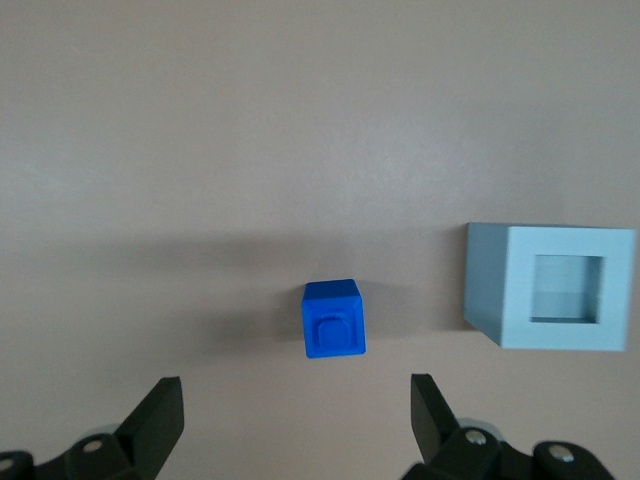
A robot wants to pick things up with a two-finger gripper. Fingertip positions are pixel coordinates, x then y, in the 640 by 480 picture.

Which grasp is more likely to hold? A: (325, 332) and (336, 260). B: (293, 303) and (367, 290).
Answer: B

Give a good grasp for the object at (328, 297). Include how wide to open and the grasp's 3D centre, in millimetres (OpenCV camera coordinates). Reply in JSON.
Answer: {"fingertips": [[291, 322], [375, 317]], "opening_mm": 68, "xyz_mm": [7, 64, 310]}

